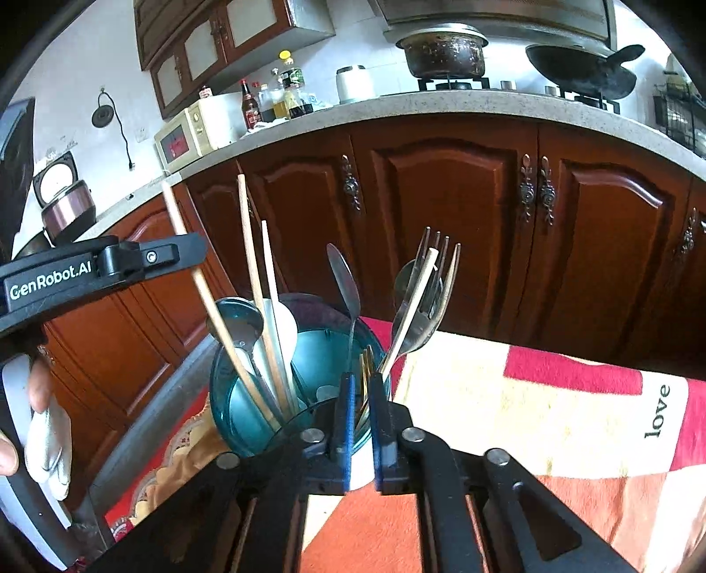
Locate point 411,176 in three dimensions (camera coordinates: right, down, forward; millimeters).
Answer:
(122, -294, 527)

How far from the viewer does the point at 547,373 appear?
19.6 centimetres

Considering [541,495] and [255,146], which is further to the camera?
[255,146]

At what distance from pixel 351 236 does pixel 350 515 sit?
25.72 inches

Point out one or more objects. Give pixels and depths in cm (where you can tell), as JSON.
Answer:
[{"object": "thin gold utensil handle", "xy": [365, 366]}, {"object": "teal cup", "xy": [246, 405], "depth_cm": 18.0}, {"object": "patterned cloth", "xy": [551, 423], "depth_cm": 18.4}]

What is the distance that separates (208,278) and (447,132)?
1.095 m

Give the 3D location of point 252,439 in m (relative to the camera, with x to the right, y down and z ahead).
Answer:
(-0.072, 0.088, 0.167)

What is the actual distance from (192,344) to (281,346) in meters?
1.142

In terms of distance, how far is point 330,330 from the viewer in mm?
202

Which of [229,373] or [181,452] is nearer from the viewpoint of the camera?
[229,373]

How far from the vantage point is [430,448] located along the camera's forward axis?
0.073m

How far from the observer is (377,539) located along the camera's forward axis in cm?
16.9

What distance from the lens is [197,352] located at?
3.668ft

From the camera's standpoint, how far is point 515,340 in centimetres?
67.5

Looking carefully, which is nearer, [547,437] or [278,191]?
[547,437]

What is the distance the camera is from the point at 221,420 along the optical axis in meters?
0.152

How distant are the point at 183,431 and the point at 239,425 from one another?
207 millimetres

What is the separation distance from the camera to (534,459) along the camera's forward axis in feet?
0.587
